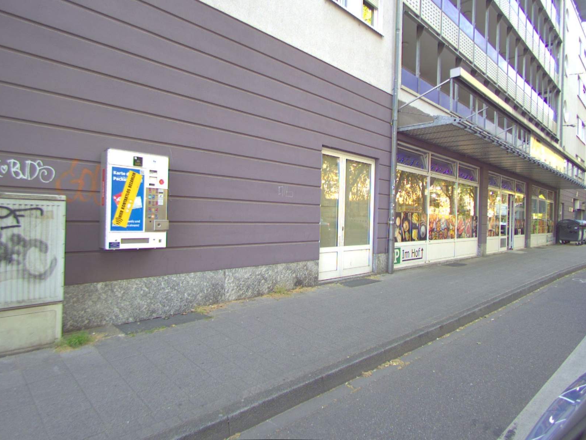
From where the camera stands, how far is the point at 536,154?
11440 millimetres

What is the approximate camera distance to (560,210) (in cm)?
2200

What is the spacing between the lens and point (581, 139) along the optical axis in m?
26.9

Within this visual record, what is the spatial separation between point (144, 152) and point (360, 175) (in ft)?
15.5

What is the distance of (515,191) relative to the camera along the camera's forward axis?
620 inches

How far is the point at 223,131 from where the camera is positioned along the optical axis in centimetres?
503

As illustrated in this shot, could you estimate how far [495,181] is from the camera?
16.1 m

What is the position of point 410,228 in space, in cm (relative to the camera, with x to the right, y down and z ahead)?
(293, 22, 925)

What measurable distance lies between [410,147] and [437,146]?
3.41ft

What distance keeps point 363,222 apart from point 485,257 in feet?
21.5

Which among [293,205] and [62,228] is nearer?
[62,228]

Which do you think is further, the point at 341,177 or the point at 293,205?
the point at 341,177

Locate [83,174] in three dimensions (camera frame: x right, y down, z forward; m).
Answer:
(-2.23, -0.47, 3.78)

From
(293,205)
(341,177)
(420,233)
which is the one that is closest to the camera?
(293,205)

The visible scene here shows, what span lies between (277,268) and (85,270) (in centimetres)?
286

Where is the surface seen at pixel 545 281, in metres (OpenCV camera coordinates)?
(5.91, 1.39, 8.79)

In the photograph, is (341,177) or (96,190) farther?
(341,177)

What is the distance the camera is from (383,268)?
815 cm

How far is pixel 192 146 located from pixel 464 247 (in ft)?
33.0

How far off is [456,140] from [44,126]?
9.01 metres

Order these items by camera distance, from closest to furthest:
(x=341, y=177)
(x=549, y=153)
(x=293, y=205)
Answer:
(x=293, y=205) → (x=341, y=177) → (x=549, y=153)

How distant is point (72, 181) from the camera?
370 cm

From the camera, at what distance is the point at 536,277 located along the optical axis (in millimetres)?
8744
